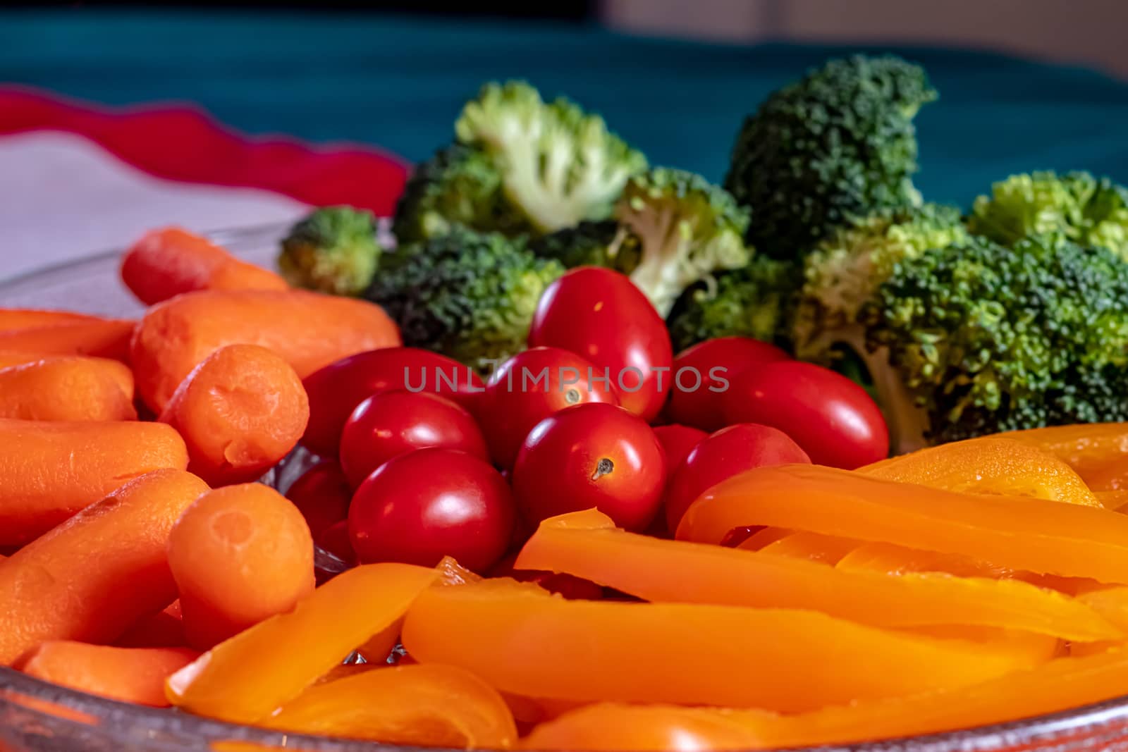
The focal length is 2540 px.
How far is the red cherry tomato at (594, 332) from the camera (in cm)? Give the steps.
Edge pixels: (541, 298), (671, 383)
Physical size ≈ 2.3 cm
Apparent size = √((671 - 541)² + (383 - 298)²) = 155 px
Depth = focal length × physical size / apparent size = 2540 × 2.3 / 155 = 37.7 cm
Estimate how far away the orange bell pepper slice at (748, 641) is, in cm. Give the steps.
Edge pixels: (409, 609), (1021, 668)
Physical size ≈ 7.1 cm
Apparent size = √((1021 - 409)² + (668 - 609)²) = 615 px
Depth = focal length × physical size / apparent size = 2540 × 7.1 / 615 = 29.3 cm
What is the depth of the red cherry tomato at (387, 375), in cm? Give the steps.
Edge pixels: (300, 441), (480, 379)
Physical size ≈ 2.8 cm
Apparent size = √((480 - 300)² + (441 - 379)²) = 190 px
Depth = focal length × physical size / apparent size = 2540 × 2.8 / 190 = 37.4 cm
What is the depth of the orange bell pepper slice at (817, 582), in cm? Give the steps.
Edge pixels: (531, 536), (1119, 636)
Physical size ≈ 7.1 cm
Apparent size = √((1119 - 531)² + (636 - 536)²) = 596 px
Depth = focal length × physical size / apparent size = 2540 × 7.1 / 596 = 30.3 cm
